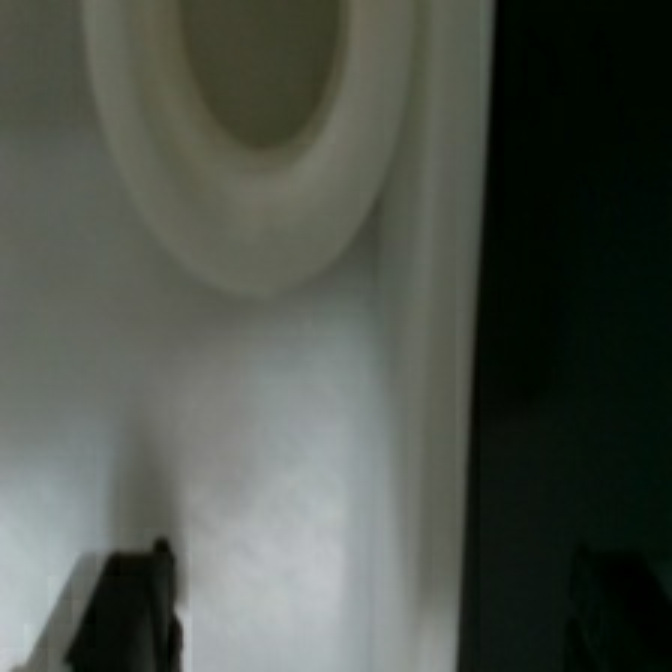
Pixel (x=451, y=184) — depth? -> 8.6 cm
How far is pixel (x=202, y=595) from pixel (x=451, y=184)? -> 6.3 cm
Would pixel (x=613, y=601) be more than 4 cm from the camera in this shot? -> Yes
Using depth, how far is pixel (x=613, y=601) from pixel (x=322, y=31)? -> 6.6 cm
Estimate depth: pixel (x=205, y=421). -> 8.4 cm
